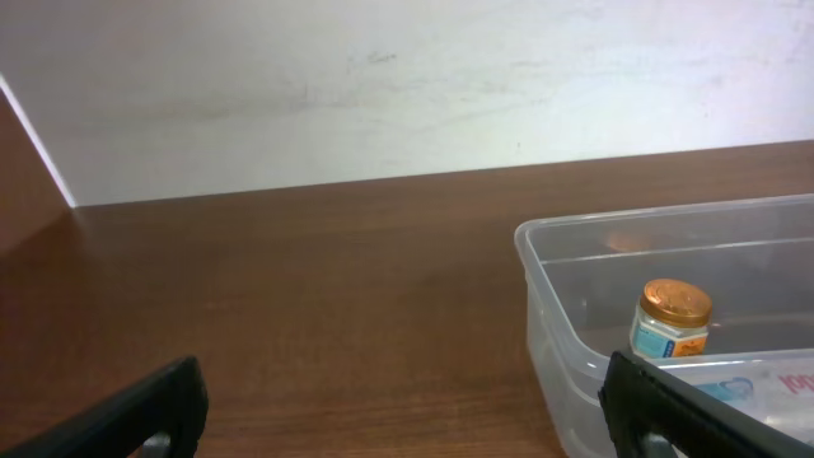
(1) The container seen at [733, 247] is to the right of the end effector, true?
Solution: Yes.
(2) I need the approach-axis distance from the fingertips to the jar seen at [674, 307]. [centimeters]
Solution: Something like 14.4 cm.
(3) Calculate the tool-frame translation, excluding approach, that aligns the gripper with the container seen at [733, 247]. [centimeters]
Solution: It's 23.1 cm to the right and 6.6 cm down.
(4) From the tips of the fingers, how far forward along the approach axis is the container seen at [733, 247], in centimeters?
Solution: The container seen at [733, 247] is 18.5 cm ahead.
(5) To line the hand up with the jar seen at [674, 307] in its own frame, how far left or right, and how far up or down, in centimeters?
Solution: To line the gripper up with the jar seen at [674, 307] in its own frame, it should move 17.1 cm to the right and 8.8 cm down.
